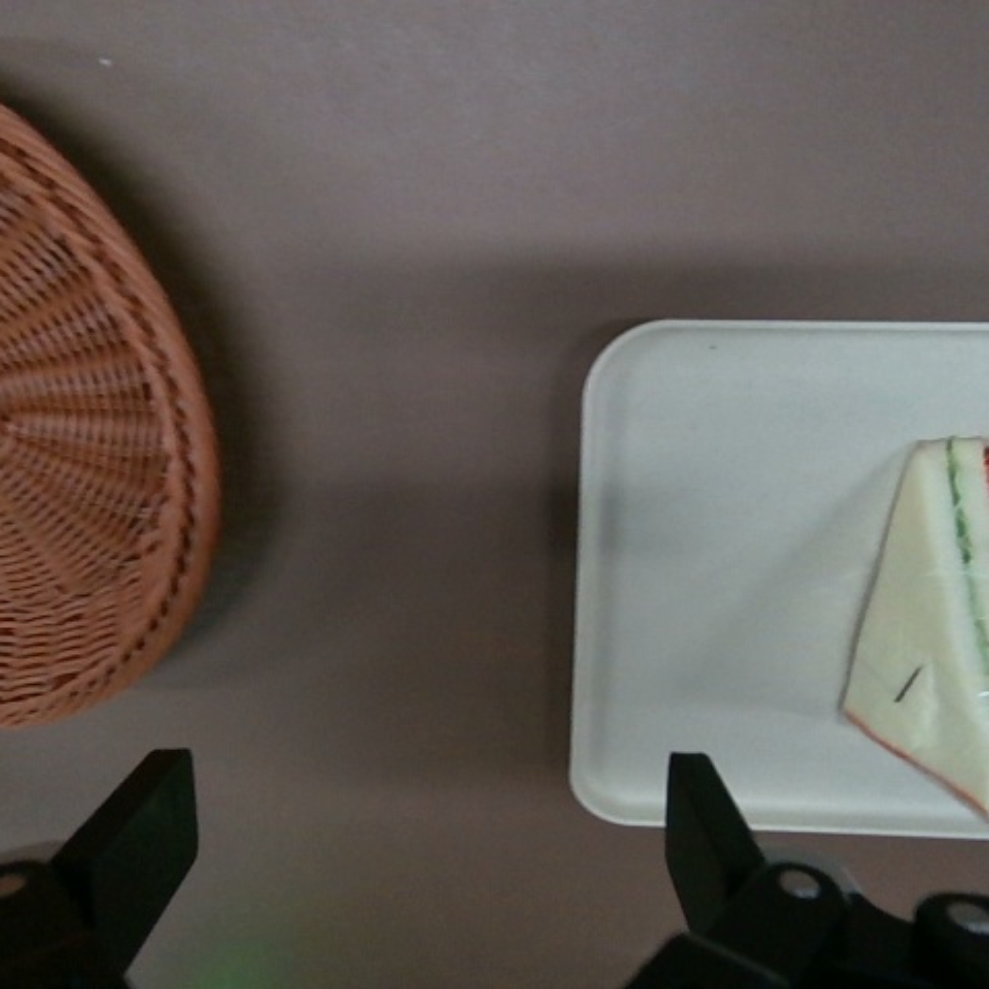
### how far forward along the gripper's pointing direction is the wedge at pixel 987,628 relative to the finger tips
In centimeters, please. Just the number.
13.8

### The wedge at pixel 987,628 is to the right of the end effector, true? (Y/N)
Y

